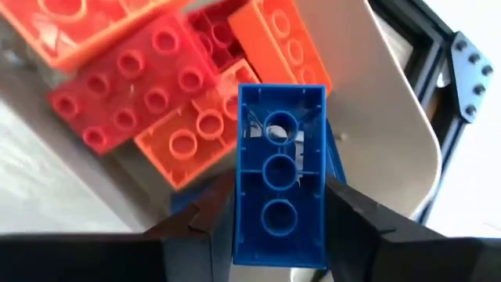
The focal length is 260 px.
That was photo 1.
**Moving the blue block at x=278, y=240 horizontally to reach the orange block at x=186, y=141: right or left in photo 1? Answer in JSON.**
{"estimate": "left"}

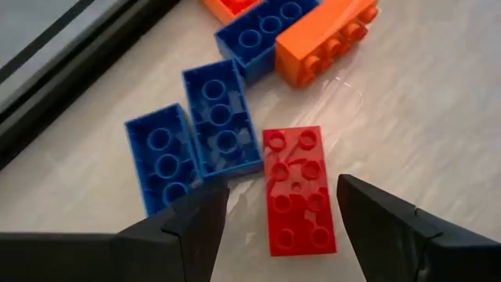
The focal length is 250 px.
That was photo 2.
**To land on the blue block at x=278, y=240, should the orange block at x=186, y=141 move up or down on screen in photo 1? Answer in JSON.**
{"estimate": "down"}

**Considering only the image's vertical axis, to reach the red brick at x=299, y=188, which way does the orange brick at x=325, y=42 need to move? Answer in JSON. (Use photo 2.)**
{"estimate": "down"}

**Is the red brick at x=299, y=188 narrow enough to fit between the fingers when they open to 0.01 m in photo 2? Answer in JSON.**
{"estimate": false}

